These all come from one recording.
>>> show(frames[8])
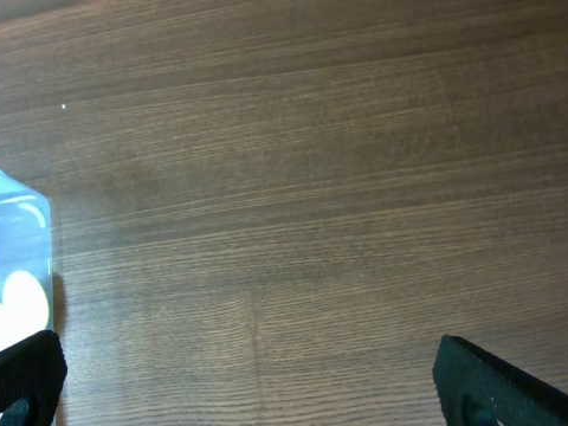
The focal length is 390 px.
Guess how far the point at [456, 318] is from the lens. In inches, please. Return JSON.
{"result_in": 10.0}

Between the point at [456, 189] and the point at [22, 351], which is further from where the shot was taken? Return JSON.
{"result": "point at [456, 189]"}

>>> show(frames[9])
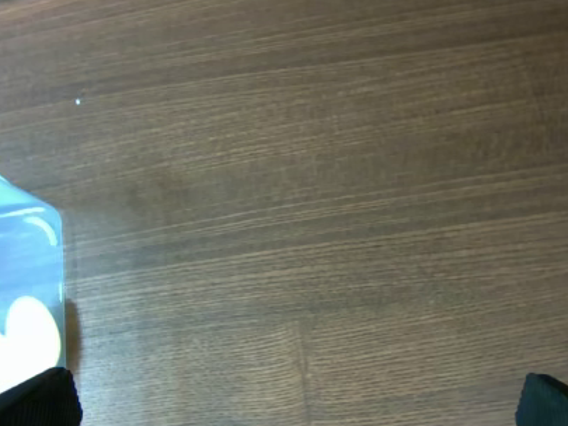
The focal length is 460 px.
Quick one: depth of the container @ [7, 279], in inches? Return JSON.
{"result_in": 11.5}

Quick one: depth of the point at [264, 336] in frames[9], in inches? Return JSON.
{"result_in": 10.3}

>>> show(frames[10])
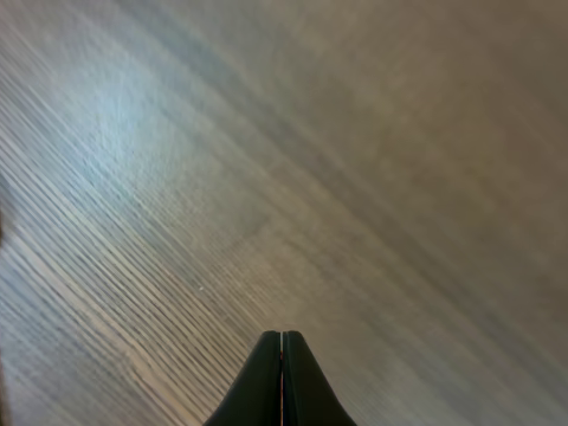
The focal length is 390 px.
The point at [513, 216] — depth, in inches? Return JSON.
{"result_in": 9.0}

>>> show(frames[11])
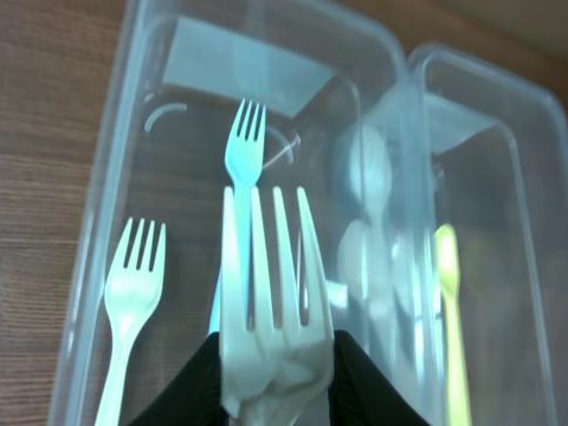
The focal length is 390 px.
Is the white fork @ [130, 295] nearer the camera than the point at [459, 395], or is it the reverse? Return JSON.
{"result": "white fork @ [130, 295]"}

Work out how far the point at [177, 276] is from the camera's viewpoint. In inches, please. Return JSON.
{"result_in": 8.7}

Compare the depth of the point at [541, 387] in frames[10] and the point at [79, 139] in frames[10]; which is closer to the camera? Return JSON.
{"result": "point at [79, 139] in frames[10]"}

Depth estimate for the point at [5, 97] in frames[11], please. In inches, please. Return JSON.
{"result_in": 8.0}

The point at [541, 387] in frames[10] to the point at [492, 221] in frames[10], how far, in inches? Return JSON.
{"result_in": 3.9}

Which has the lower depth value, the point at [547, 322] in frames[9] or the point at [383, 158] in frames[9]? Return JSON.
{"result": "point at [547, 322] in frames[9]"}

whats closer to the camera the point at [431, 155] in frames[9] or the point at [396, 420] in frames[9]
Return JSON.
{"result": "point at [396, 420] in frames[9]"}

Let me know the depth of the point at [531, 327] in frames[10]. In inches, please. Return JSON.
{"result_in": 8.7}

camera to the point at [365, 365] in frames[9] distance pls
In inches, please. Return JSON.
{"result_in": 9.8}

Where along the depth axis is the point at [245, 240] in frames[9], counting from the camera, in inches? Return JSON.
{"result_in": 11.0}

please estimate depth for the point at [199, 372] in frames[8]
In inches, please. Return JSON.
{"result_in": 9.8}

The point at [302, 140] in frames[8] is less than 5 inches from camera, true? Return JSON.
{"result": false}

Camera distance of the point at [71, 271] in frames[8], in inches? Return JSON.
{"result_in": 10.5}

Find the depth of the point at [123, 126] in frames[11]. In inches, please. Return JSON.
{"result_in": 9.0}

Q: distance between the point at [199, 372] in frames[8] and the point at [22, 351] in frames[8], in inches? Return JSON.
{"result_in": 7.5}

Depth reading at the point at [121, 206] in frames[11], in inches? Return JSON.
{"result_in": 8.5}

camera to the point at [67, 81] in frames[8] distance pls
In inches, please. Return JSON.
{"result_in": 12.1}

